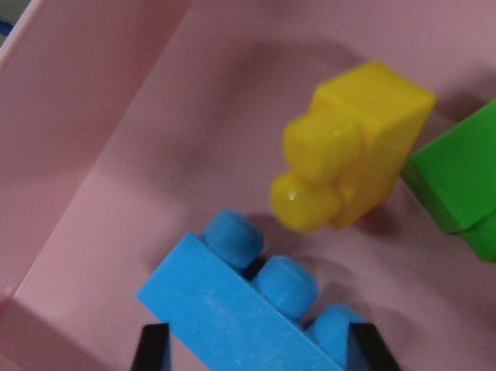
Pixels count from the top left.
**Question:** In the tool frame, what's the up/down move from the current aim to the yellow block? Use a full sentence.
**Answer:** The up/down move of the end effector in its own frame that lines it up with the yellow block is 54 mm up.

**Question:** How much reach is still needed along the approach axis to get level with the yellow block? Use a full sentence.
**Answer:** Measured along the approach axis, the fingertips are short of the yellow block by 62 mm.

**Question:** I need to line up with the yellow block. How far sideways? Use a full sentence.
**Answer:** Laterally, the yellow block lies away from the gripper tips by 38 mm right.

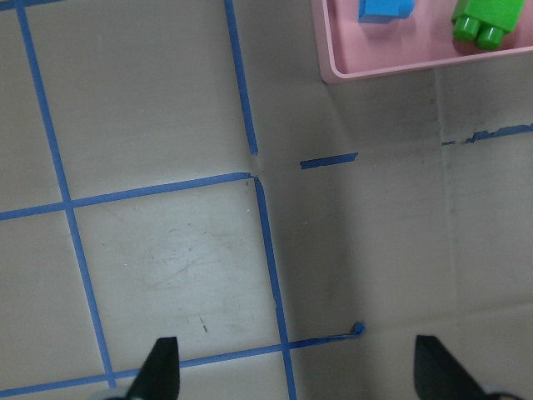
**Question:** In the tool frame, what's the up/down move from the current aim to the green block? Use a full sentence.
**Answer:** The up/down move of the end effector in its own frame that lines it up with the green block is 229 mm up.

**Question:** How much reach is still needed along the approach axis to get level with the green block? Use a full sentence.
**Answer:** Measured along the approach axis, the fingertips are short of the green block by 305 mm.

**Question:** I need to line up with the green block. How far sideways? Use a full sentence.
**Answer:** Laterally, the green block lies away from the gripper tips by 231 mm right.

